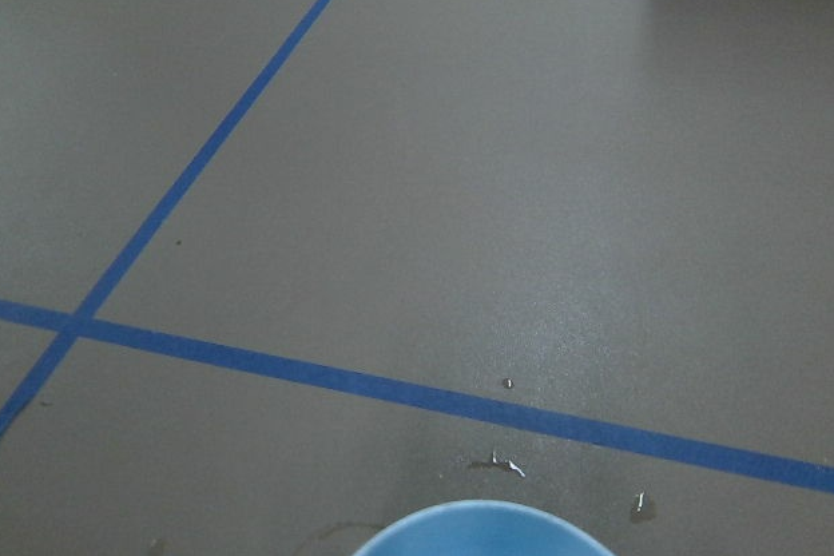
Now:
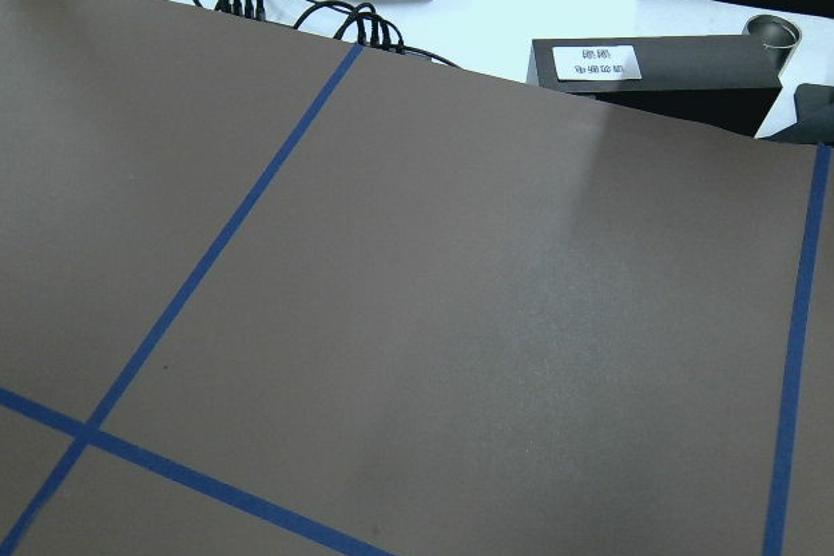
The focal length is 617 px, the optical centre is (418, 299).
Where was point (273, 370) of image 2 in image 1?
[319, 232]
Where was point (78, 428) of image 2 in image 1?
[63, 320]
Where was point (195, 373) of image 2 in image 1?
[217, 246]
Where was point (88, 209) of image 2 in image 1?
[63, 111]
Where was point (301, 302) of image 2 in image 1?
[341, 165]
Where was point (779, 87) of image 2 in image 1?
out of view
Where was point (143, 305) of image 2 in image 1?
[140, 189]
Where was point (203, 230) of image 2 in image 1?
[208, 115]
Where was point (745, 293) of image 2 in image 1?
out of view
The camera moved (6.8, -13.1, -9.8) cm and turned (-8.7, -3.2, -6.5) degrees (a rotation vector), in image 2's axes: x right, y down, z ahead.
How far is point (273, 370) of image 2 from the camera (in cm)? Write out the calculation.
In image 1: (319, 232)
Lens distortion: small
Corrected for the turn = (319, 232) rotated by (8.7, 3.2, 6.5) degrees = (365, 127)
Shift in y = 127 - 370 = -243 px
Pixels from centre = 127 - 299 = -172 px
Depth = (focal length · move down - pixels from centre · move ahead) / shift = (617 · (-13.1) - (-172) · (-9.8)) / (-243) = (-8082.7 - 1685.6) / (-243) = -9768.3 / (-243) = 40.2 cm
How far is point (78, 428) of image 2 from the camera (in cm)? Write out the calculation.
In image 1: (63, 320)
Lens distortion: small
Corrected for the turn = (63, 320) rotated by (8.7, 3.2, 6.5) degrees = (109, 189)
Shift in y = 189 - 428 = -239 px
Pixels from centre = 189 - 299 = -110 px
Depth = (focal length · move down - pixels from centre · move ahead) / shift = (617 · (-13.1) - (-110) · (-9.8)) / (-239) = (-8082.7 - 1078) / (-239) = -9160.7 / (-239) = 38.3 cm
